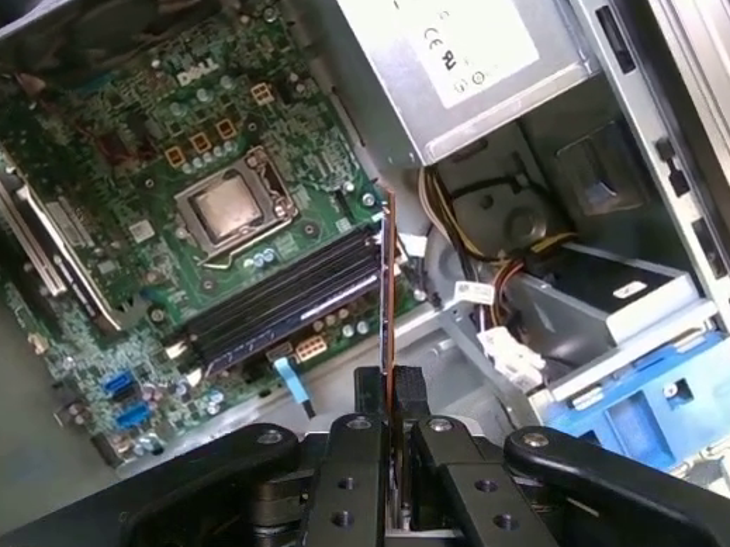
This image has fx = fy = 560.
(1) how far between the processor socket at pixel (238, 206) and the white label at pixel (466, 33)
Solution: 18.9 centimetres
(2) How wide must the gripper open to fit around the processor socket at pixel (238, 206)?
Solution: 6.6 centimetres
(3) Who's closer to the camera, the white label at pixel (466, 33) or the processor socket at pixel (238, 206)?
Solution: the white label
